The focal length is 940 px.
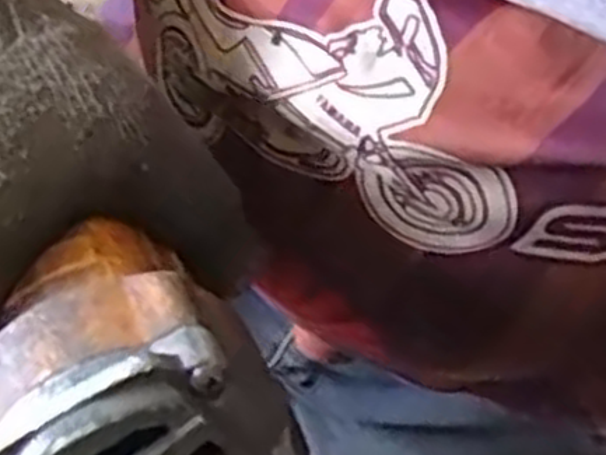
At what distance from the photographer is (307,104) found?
247 millimetres

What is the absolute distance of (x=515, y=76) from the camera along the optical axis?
0.752 feet

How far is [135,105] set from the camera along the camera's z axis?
0.759ft

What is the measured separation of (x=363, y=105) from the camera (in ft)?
0.783

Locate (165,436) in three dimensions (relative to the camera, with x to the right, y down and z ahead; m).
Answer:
(-0.027, 0.040, 0.186)

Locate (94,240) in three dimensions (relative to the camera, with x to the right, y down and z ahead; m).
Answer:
(-0.052, 0.003, 0.232)

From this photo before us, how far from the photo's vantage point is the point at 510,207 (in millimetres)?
248

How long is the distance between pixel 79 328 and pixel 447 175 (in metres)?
0.100

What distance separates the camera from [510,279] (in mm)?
270

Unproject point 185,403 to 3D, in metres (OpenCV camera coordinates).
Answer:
(-0.023, 0.034, 0.187)

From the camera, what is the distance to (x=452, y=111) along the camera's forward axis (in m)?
0.233

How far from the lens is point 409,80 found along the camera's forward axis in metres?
0.236

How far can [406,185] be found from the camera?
24.8 cm

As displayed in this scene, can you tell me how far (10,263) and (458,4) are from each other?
0.122 meters
